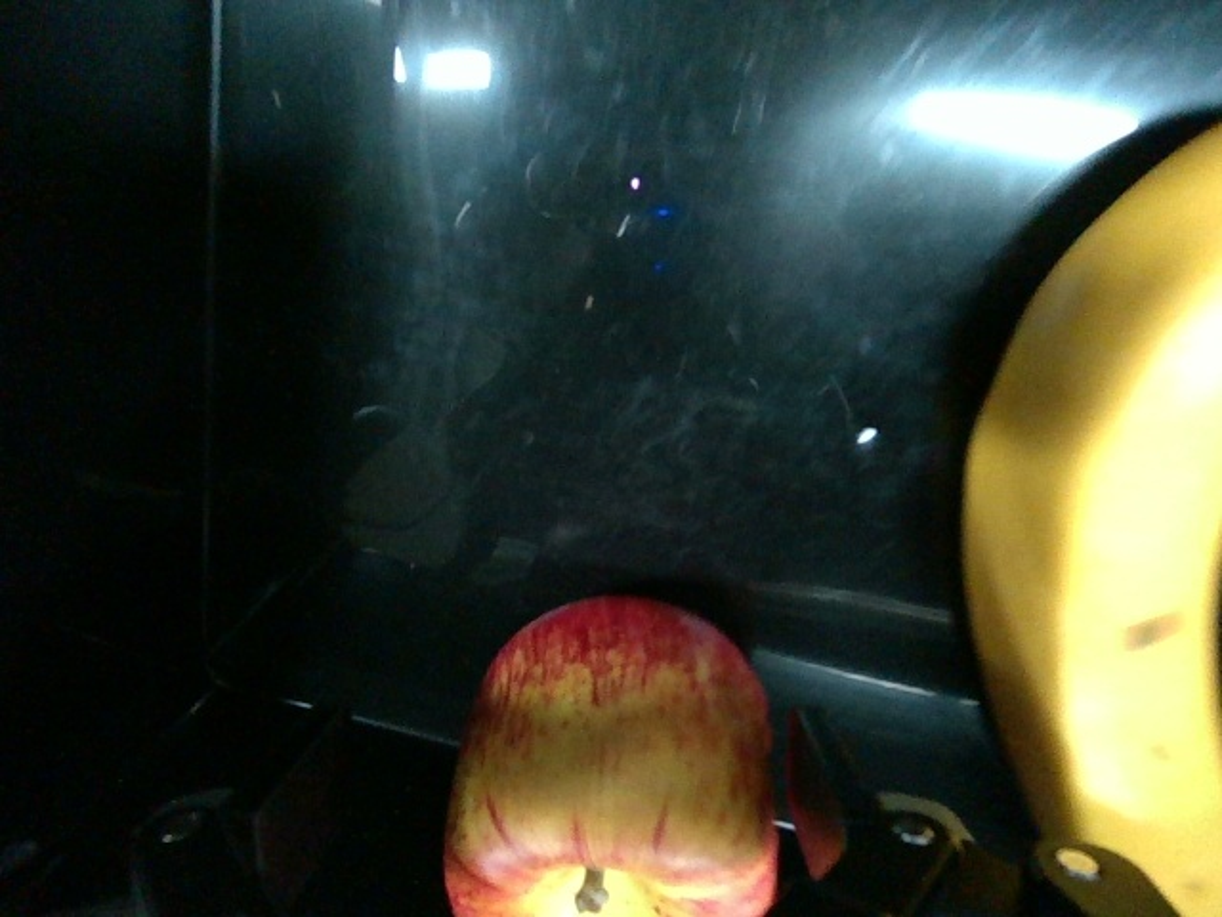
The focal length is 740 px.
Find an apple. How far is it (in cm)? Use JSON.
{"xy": [613, 793], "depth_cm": 12.6}
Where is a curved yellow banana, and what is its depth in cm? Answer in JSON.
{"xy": [1093, 501], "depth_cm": 12.0}
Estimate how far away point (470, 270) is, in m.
0.156
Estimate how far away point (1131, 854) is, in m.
0.142
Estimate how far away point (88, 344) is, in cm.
14.4
